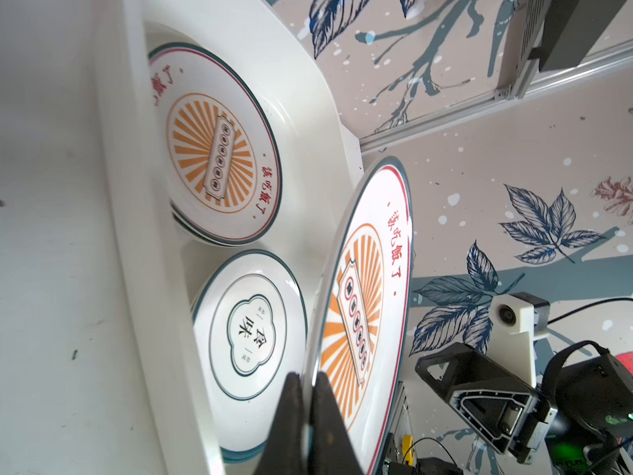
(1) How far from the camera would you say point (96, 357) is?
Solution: 17.2 centimeters.
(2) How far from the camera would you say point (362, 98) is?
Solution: 65.4 centimeters.
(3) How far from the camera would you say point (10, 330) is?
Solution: 14.0 centimeters.
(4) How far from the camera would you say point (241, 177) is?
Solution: 29.0 centimeters.
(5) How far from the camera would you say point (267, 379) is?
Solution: 30.2 centimeters.
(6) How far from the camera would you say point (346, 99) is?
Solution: 64.5 centimeters.
